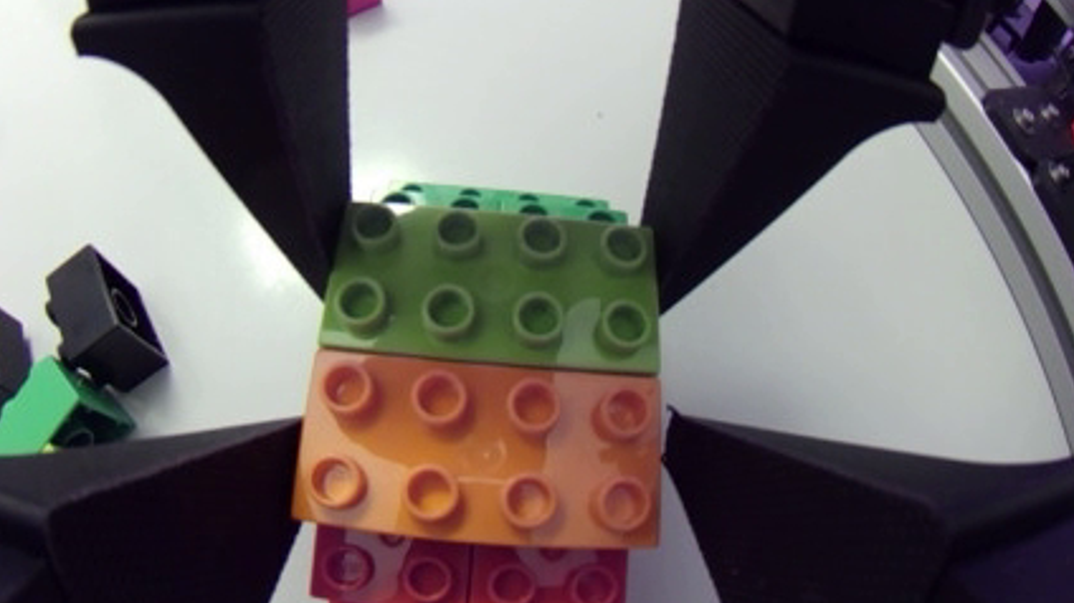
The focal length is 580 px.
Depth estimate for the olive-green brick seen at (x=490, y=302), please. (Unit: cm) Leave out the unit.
10.4
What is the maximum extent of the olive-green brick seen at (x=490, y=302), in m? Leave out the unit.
0.062
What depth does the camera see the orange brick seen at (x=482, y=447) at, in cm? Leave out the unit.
9.3
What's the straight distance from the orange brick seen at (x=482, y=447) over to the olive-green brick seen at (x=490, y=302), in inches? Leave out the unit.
1.0
